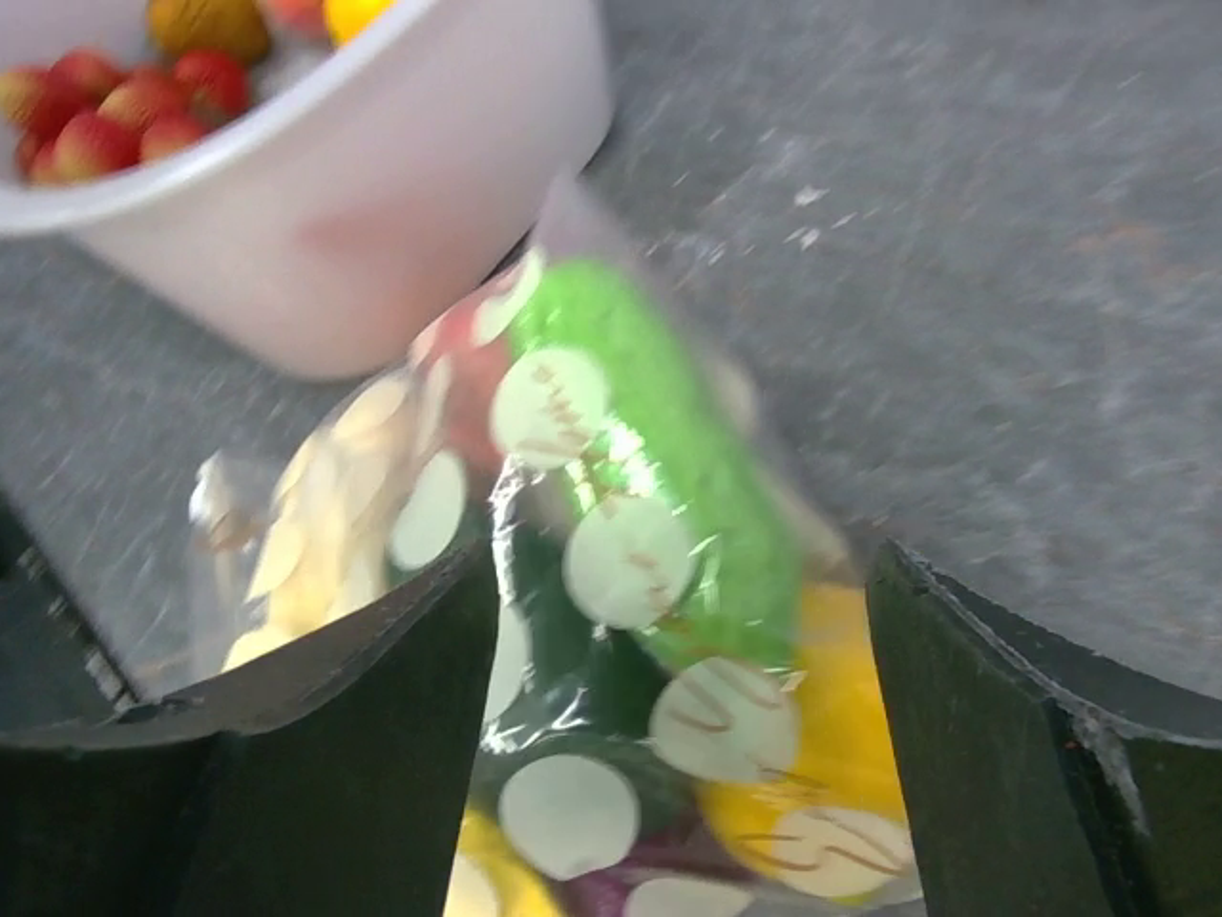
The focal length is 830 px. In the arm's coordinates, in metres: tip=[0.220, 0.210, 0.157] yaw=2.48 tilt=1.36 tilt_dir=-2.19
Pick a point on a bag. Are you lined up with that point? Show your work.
Bag: at (686, 788)
Going straight down, the gripper lands at: (707, 596)
Error right in the picture ≈ -0.008 m
Error up in the picture ≈ -0.035 m
Picture right, in the arm's axes = (cos(yaw), sin(yaw)) = (cos(2.48), sin(2.48)) = (-0.789, 0.614)
Picture up, in the arm's axes = (-sin(yaw), cos(yaw)) = (-0.614, -0.789)
Move = error right * picture right + error up * picture up = -0.008 * (-0.789, 0.614) + (-0.035) * (-0.614, -0.789) = (0.028, 0.023) m
Target = tip + move = (0.220, 0.210) + (0.028, 0.023) = (0.248, 0.233) m
Distance to move = sqrt(0.028^2 + 0.023^2) = 0.036 m
Lined up (within 0.02 m)? 0.036 >= 0.02, so no
